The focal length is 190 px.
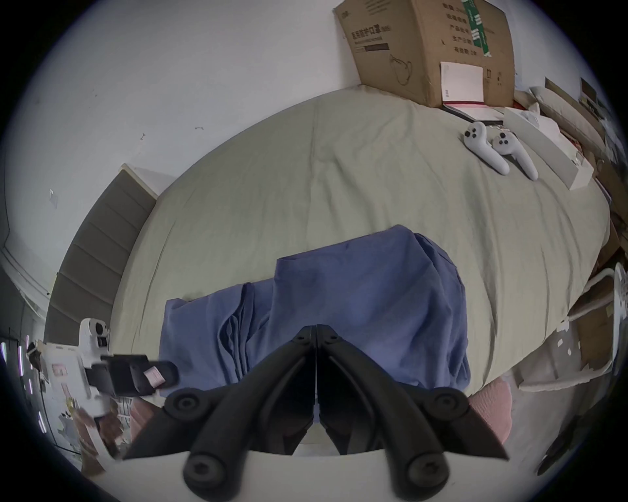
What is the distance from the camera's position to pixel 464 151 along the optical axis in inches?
9.85

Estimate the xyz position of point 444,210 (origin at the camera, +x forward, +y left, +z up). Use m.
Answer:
(0.210, -0.179, 0.056)

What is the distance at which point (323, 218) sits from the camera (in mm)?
274

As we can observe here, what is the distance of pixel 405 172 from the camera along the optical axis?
10.58 inches

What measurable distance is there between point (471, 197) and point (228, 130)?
3.708 feet

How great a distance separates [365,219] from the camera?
0.247 m

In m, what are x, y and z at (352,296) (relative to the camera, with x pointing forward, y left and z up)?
(0.175, -0.037, -0.044)

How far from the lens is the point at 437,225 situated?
0.204 metres

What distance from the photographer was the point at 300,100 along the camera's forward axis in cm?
79.1

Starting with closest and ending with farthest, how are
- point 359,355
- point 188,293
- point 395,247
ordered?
point 359,355 < point 395,247 < point 188,293

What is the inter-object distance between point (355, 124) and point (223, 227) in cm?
42.1

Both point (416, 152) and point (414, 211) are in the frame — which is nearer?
point (414, 211)

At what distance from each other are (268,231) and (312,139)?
1.013 feet

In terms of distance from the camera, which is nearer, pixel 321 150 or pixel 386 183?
pixel 386 183

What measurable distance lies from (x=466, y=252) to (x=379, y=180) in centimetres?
17.4

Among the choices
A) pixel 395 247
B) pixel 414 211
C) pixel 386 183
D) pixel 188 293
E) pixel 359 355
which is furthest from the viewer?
pixel 188 293

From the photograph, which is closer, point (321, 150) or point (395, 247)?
point (395, 247)

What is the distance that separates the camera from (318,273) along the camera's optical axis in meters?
0.207

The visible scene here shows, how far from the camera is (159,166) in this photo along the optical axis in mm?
844

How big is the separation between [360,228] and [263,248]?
0.497 ft

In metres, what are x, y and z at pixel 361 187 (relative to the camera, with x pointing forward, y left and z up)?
(0.282, -0.077, 0.104)

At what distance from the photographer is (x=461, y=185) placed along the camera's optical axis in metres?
0.218

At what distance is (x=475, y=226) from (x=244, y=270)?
1.120ft
